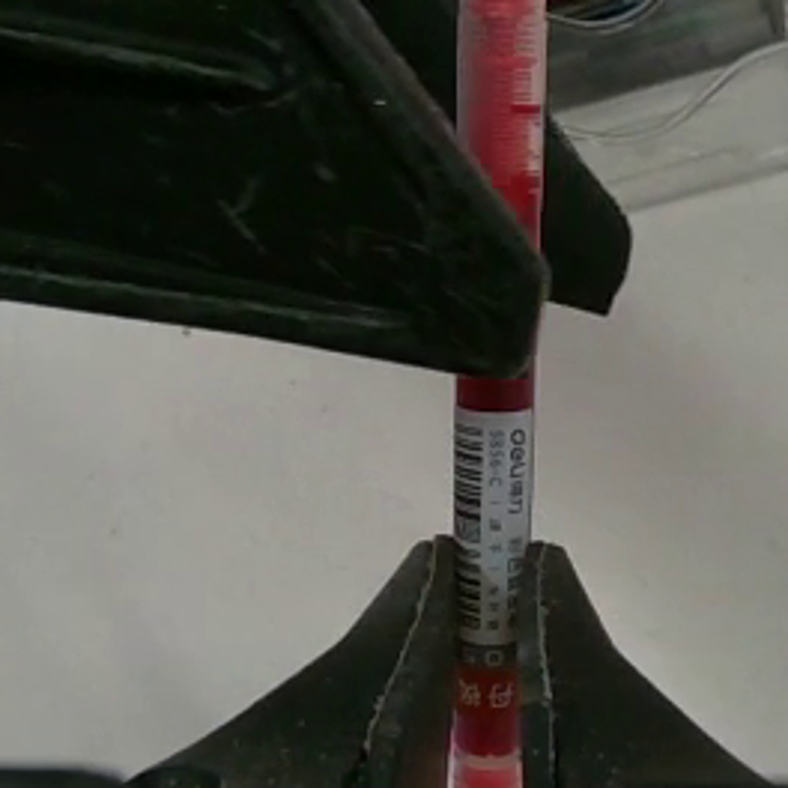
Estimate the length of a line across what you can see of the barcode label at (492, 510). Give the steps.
Physical size ≈ 2.9 cm
Opposite edges: (492, 413), (492, 643)
Size in the image = 643 - 413 = 230 px
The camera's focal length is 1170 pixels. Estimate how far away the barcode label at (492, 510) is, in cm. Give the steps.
Distance from the camera = focal length * physical size / size in the image = 1170 * 2.9 / 230 = 14.8 cm
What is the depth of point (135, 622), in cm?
43.5
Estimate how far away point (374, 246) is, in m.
0.114
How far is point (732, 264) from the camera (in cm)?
46.2
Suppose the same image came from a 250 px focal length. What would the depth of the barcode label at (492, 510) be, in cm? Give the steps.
Distance from the camera = focal length * physical size / size in the image = 250 * 2.9 / 230 = 3.2 cm
